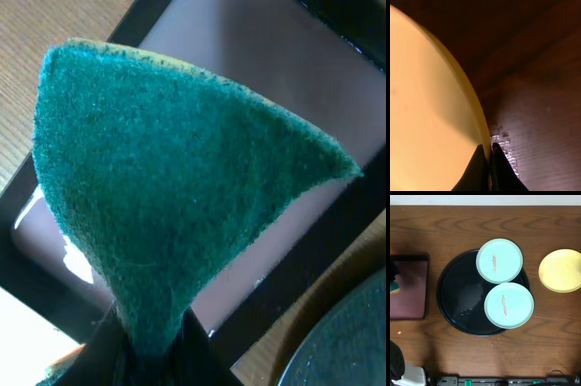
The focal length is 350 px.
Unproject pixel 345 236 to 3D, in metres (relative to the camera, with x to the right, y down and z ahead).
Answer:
(0.093, 0.027, 0.228)

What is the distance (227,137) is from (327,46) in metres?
0.20

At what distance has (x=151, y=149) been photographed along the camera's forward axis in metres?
0.07

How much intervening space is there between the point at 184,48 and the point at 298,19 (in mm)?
75

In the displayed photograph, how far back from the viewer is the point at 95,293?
260mm

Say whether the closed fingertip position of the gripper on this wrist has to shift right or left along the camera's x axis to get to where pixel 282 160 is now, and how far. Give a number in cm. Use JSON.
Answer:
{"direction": "right", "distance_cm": 3.1}

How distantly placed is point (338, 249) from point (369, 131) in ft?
0.28

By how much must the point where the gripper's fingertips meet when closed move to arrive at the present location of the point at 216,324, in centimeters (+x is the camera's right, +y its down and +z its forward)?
(3.0, 6.6, 17.5)

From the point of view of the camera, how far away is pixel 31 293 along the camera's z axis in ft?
0.75

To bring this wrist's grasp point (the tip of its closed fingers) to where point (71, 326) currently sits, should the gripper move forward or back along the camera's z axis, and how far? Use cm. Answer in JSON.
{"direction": "forward", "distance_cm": 13.7}

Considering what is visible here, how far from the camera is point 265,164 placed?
0.07 m

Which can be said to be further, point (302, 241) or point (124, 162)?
point (302, 241)

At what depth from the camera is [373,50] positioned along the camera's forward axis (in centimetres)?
23.3

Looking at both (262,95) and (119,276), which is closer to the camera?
(119,276)

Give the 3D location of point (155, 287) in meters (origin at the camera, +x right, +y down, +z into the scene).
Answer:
(-0.008, 0.019, 0.071)

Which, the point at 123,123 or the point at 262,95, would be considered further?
the point at 262,95

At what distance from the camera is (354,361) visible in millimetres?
278

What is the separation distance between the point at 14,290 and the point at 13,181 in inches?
2.95

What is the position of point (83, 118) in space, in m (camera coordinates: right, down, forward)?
(-0.023, -0.015, 0.069)

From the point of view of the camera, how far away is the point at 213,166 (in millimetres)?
69

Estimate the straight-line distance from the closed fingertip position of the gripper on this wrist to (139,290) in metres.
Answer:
0.03

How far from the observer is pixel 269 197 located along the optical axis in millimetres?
74

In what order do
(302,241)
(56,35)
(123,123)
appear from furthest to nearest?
(302,241), (56,35), (123,123)

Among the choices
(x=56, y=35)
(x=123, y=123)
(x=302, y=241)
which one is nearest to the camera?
(x=123, y=123)

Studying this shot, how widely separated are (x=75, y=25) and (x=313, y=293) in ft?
0.84

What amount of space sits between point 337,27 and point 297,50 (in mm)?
26

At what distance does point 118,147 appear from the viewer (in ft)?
0.22
